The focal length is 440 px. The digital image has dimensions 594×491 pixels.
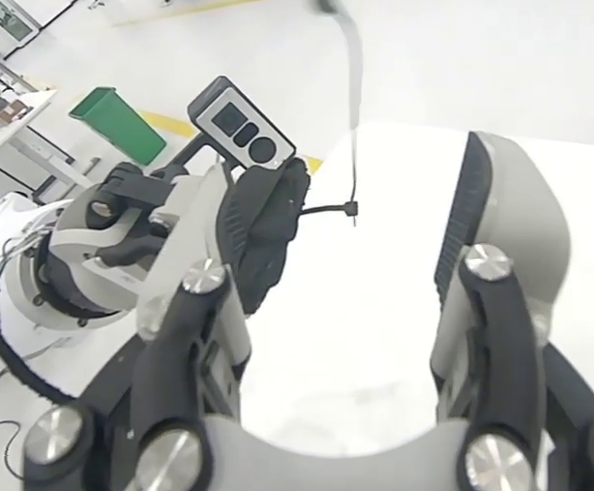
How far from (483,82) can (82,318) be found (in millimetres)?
1587

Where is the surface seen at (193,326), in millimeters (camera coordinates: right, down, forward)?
(-19, 14, 86)

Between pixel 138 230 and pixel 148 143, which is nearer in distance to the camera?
pixel 138 230

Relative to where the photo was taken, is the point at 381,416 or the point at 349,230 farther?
the point at 349,230

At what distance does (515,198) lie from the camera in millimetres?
90

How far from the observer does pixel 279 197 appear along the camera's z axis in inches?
6.14

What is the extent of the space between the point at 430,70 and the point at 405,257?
4.901 feet

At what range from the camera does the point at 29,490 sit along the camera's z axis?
73 millimetres

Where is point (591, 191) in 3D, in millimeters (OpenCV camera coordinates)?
(274, -51, 371)

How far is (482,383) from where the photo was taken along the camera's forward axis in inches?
2.79

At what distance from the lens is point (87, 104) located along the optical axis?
243.2 centimetres

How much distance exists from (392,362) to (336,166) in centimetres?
29.9

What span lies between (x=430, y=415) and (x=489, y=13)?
1.85 meters

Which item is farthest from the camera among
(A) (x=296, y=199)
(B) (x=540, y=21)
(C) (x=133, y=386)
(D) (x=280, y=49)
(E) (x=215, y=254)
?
(D) (x=280, y=49)

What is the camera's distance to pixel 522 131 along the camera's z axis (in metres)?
1.27

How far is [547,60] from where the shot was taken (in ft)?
4.38

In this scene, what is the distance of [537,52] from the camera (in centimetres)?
138.2
